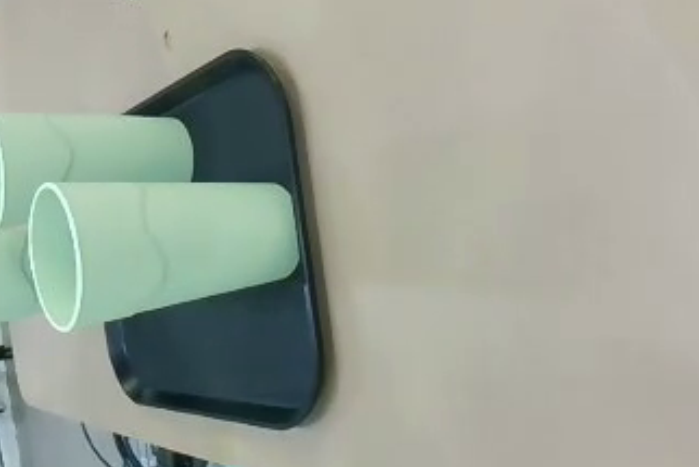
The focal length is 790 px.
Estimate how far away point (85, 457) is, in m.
3.524
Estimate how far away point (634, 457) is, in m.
0.327
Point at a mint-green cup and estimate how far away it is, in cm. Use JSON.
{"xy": [120, 250], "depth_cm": 42.4}
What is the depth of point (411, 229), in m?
0.427
